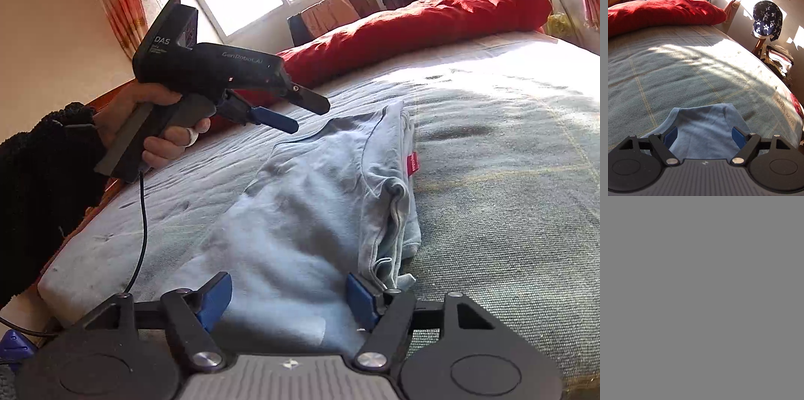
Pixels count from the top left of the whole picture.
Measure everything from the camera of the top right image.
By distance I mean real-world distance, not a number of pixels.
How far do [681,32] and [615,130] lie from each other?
49.9 cm

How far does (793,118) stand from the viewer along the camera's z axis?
13.13 inches

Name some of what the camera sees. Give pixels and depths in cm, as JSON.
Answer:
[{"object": "hanging cloth", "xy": [768, 20], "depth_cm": 64.1}]

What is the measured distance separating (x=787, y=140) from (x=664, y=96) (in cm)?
36.1

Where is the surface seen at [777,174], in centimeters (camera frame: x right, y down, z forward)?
(3.7, 3.9, 3.9)

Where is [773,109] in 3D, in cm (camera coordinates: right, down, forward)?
(21.8, 3.6, 31.3)

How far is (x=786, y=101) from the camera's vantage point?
14.97 inches

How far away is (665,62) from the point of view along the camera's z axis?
292mm

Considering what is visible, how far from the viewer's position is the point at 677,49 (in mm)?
351

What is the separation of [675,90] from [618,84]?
148 millimetres

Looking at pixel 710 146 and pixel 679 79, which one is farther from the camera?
pixel 679 79

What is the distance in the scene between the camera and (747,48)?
4.677 ft

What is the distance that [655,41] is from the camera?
0.358 m

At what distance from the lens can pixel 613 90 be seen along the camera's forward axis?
194 millimetres

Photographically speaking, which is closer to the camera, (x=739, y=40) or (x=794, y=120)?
(x=794, y=120)

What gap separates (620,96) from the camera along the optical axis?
19.3 cm

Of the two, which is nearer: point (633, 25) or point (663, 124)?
point (663, 124)

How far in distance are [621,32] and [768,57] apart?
1.113 metres
